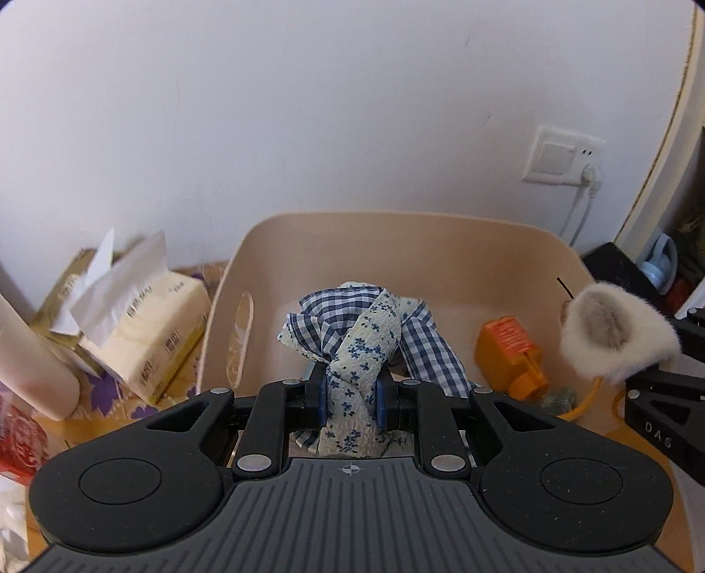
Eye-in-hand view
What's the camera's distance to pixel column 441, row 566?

About 35 millimeters.

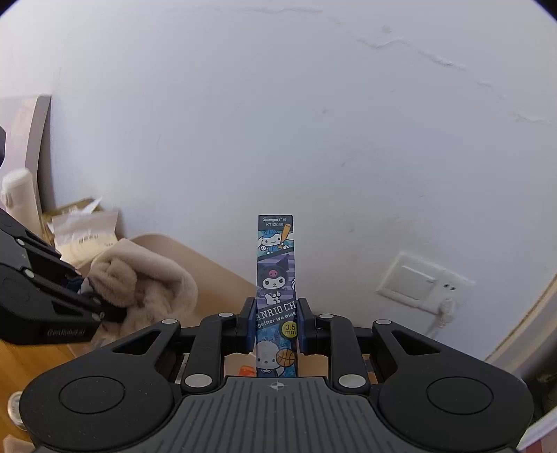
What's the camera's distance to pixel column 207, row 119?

About 349 millimeters.

